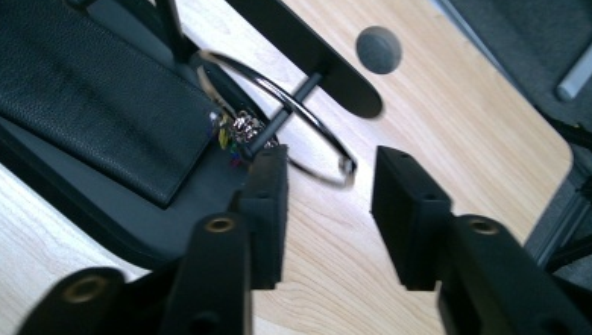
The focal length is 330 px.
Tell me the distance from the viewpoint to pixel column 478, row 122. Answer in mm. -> 343 millimeters.
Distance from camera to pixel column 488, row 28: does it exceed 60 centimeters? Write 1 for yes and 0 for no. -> 1
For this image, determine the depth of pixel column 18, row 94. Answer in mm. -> 253 millimeters.
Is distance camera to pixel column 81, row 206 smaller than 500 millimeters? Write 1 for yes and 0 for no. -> 1
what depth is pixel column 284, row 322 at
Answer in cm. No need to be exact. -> 29 centimeters.
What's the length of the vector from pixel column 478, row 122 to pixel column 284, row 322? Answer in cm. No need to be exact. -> 28 centimeters.
